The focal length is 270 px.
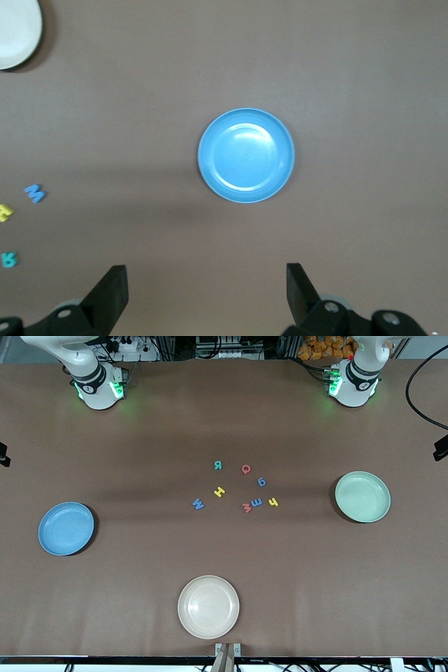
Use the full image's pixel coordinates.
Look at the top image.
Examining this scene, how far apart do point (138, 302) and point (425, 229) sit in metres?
0.669

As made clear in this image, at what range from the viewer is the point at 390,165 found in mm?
574

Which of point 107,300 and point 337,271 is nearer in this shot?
point 107,300

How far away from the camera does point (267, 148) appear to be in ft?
1.874

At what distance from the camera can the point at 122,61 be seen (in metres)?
0.561

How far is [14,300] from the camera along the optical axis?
0.636 meters

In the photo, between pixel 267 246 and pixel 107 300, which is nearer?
pixel 107 300

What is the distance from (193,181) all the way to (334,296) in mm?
415

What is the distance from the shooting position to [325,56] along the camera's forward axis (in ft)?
1.805

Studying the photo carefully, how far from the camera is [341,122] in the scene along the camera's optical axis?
1.855 ft

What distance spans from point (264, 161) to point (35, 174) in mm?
505

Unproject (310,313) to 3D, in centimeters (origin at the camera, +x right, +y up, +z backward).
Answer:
(3.3, -5.6, -10.4)

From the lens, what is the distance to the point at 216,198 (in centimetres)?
59.3

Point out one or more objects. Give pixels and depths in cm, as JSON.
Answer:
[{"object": "blue plate", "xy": [245, 156], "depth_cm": 57.5}]

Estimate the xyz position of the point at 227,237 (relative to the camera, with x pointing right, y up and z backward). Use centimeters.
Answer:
(0.5, -15.3, -60.4)

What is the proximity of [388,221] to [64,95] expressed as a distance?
0.753 m

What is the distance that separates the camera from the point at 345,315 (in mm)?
99

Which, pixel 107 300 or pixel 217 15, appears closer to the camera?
pixel 107 300
